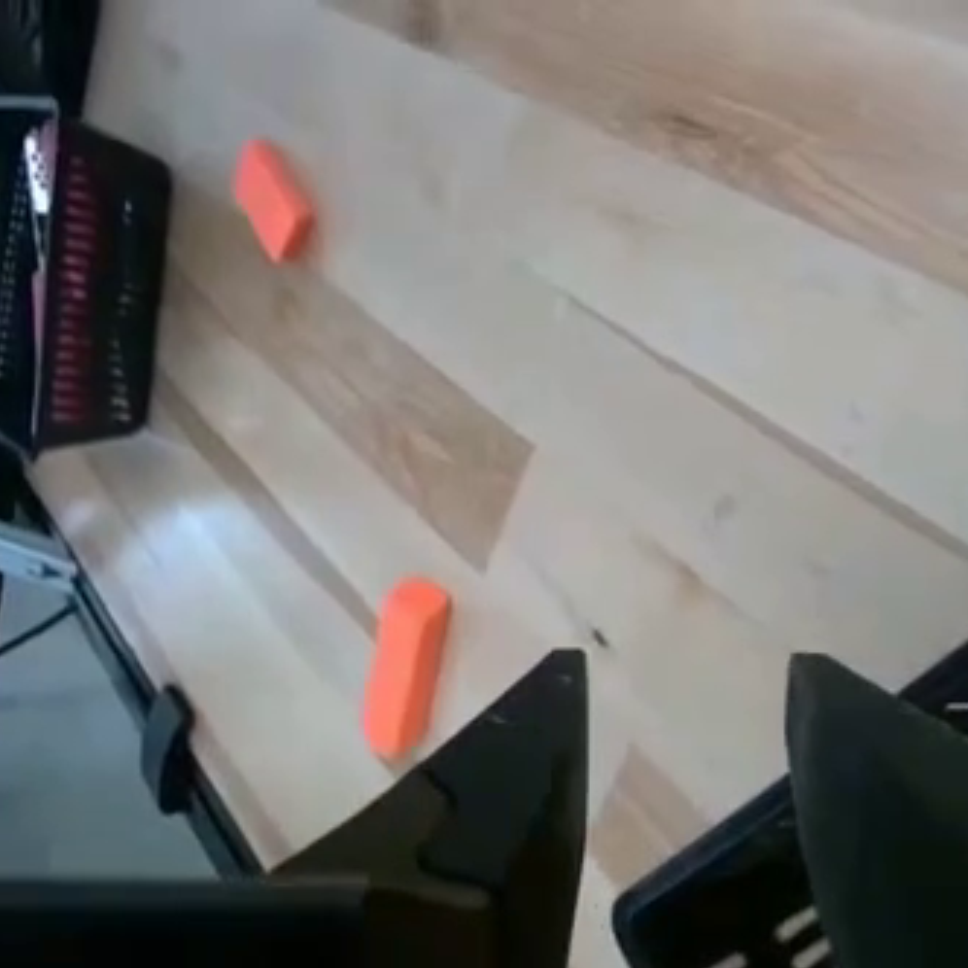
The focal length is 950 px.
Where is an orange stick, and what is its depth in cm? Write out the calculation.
Position in the image: (412, 622)
Endpoints: (388, 757), (421, 579)
Size in the image = √((421 - 388)² + (757 - 579)²) = 181 px
True size ≈ 6.1 cm
Distance from the camera = focal length × true size / size in the image = 950 × 6.1 / 181 = 32.0 cm
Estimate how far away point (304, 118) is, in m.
0.361
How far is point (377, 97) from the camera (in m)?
0.329
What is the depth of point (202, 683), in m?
0.430
